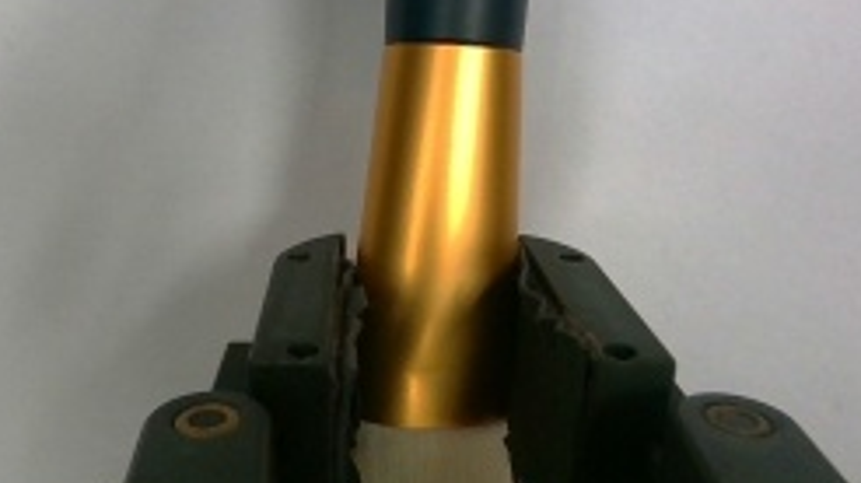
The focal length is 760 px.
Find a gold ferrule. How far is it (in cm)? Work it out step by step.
Position in the image: (435, 246)
Endpoints: (432, 426), (443, 48)
Span in pixels = sqrt((443 - 432)**2 + (426 - 48)**2) = 378 px
Actual span ~ 4.6 cm
Distance from the camera = focal length * actual span / span in pixels = 760 * 4.6 / 378 = 9.2 cm
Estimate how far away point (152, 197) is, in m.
0.125
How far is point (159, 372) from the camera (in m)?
0.133
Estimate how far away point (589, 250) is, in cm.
12.3
